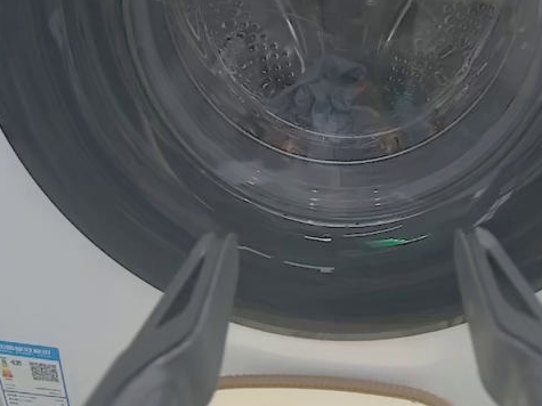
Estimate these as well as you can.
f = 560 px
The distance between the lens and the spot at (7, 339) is 19.1in.
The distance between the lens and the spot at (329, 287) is 14.3in.
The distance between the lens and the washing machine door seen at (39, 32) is 12.4in.
